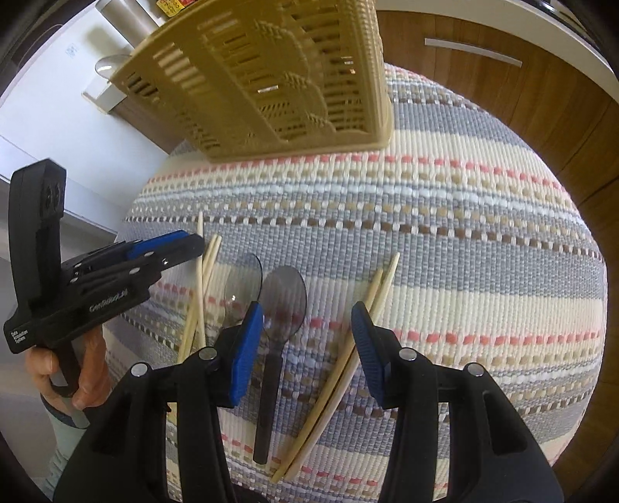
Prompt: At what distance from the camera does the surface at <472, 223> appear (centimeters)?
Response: 13.6 centimeters

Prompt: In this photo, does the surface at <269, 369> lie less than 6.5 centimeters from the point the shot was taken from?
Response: no

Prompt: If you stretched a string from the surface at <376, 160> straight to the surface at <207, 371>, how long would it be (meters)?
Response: 0.173 meters

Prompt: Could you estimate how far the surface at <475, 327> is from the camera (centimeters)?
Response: 12.1 centimeters

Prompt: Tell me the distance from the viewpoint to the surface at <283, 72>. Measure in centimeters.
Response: 11.5 centimeters

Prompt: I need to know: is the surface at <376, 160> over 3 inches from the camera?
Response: yes

